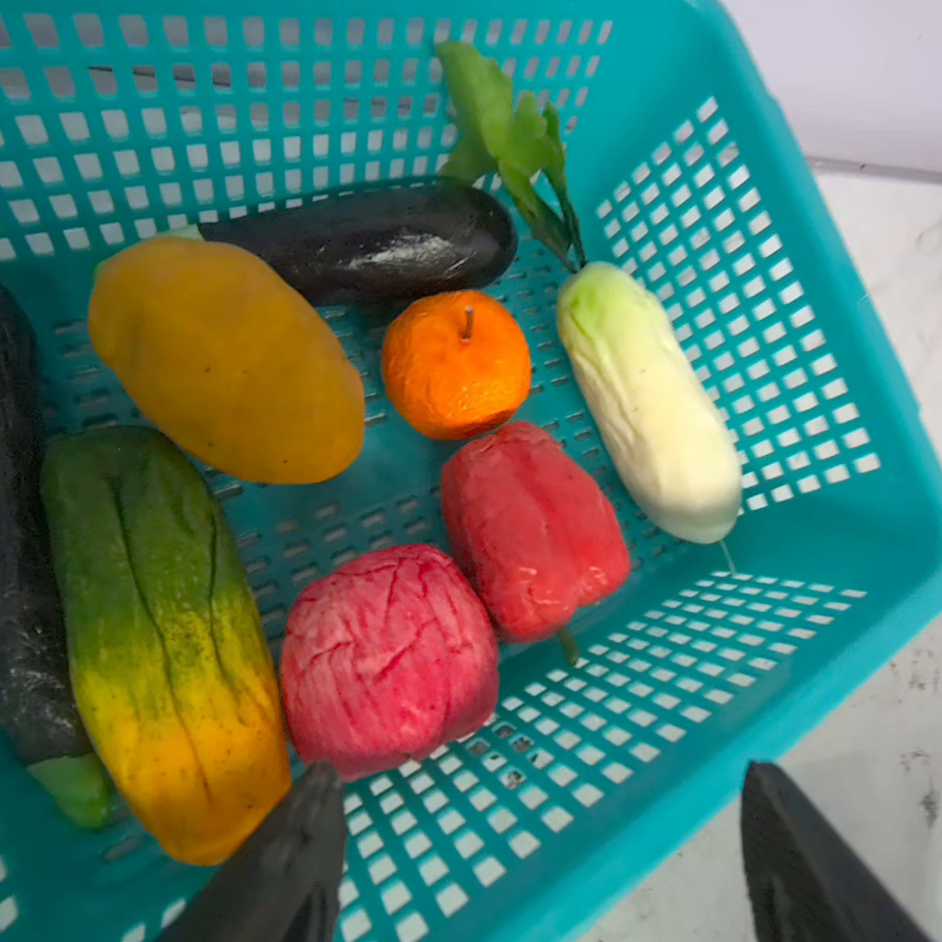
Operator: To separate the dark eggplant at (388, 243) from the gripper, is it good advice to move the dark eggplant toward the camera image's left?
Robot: yes
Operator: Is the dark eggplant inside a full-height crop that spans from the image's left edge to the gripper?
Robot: yes
